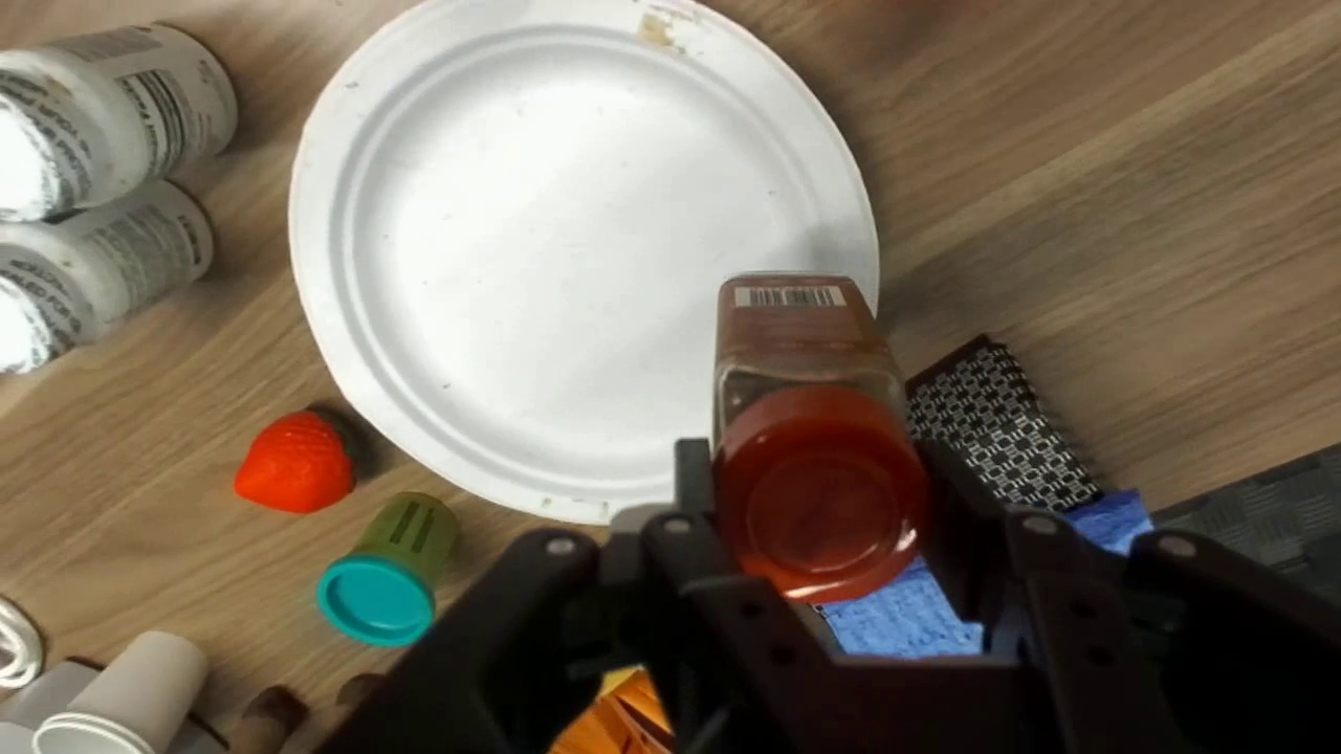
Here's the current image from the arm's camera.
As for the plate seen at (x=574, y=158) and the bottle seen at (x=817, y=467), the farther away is the plate.
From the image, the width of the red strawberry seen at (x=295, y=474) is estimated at 4.3 centimetres.
